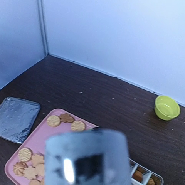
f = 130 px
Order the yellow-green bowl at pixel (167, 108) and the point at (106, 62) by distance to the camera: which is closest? The yellow-green bowl at pixel (167, 108).
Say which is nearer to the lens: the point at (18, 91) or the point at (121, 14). The point at (121, 14).
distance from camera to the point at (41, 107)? About 0.489 metres.
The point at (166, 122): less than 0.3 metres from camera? No.
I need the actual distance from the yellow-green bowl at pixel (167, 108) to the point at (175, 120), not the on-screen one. About 0.063 metres.
